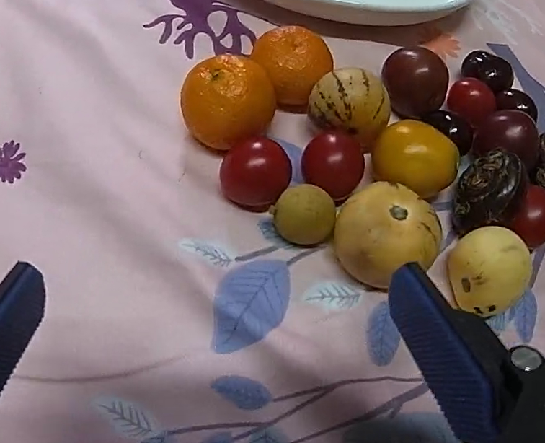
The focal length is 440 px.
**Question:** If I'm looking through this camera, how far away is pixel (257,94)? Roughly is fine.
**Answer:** It's about 0.20 m away.

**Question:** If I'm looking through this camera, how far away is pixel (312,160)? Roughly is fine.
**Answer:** It's about 0.20 m away.

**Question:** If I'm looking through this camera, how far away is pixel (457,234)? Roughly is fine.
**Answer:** It's about 0.21 m away.

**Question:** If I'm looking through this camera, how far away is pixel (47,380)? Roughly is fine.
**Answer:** It's about 0.15 m away.

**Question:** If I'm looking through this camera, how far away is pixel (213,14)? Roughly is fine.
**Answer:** It's about 0.26 m away.

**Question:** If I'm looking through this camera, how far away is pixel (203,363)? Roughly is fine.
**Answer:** It's about 0.16 m away.

